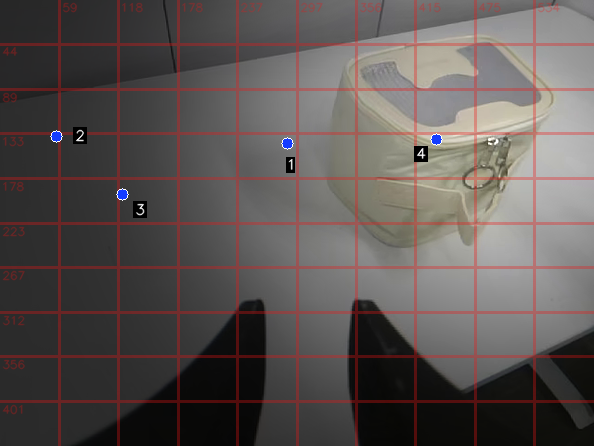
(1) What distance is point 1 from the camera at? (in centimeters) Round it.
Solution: 58
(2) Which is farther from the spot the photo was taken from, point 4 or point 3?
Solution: point 3
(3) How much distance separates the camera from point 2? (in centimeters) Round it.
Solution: 57
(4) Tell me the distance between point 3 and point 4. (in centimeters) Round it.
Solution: 33
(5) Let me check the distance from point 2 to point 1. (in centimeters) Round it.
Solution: 29
